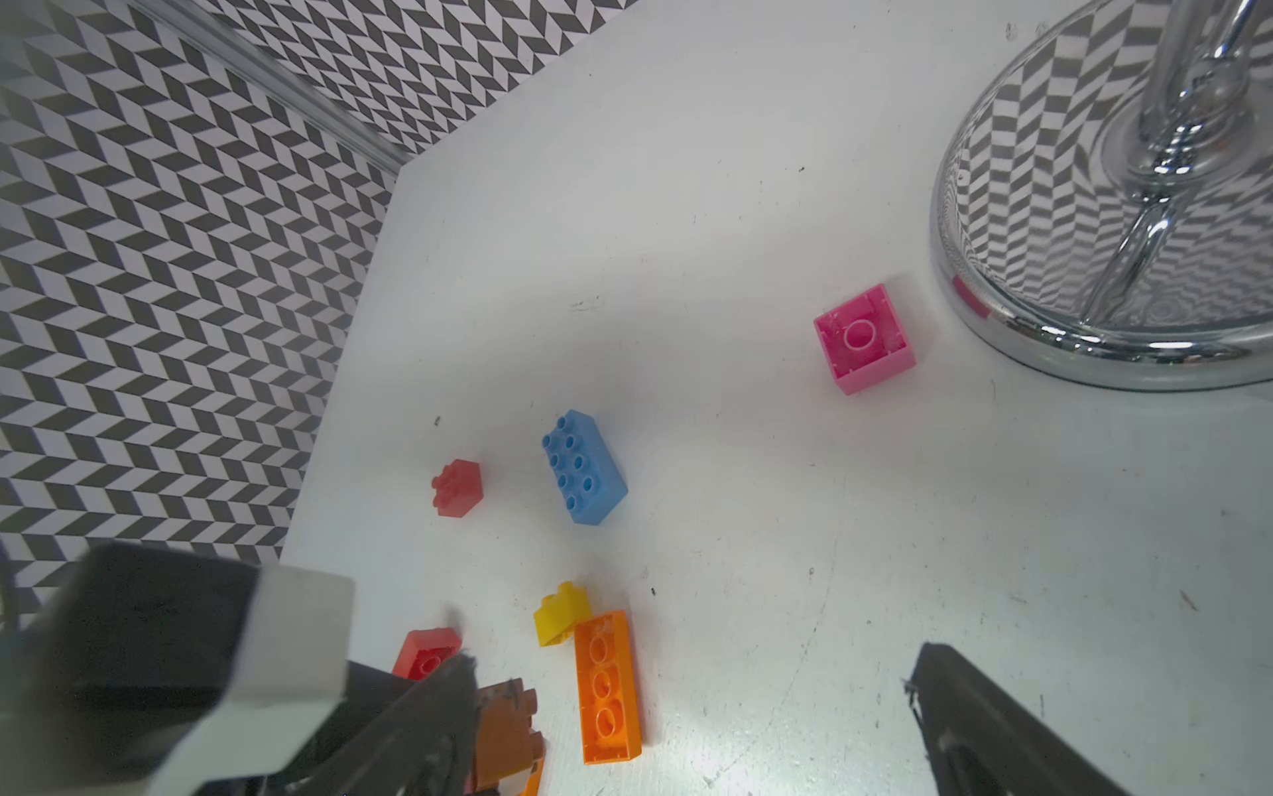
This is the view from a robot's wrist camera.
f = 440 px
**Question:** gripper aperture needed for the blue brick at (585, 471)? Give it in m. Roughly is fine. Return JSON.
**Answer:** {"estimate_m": 0.04}

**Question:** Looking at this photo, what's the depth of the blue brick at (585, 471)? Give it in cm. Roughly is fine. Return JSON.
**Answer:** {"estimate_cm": 26}

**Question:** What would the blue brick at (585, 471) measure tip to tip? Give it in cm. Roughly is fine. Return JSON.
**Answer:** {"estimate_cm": 7}

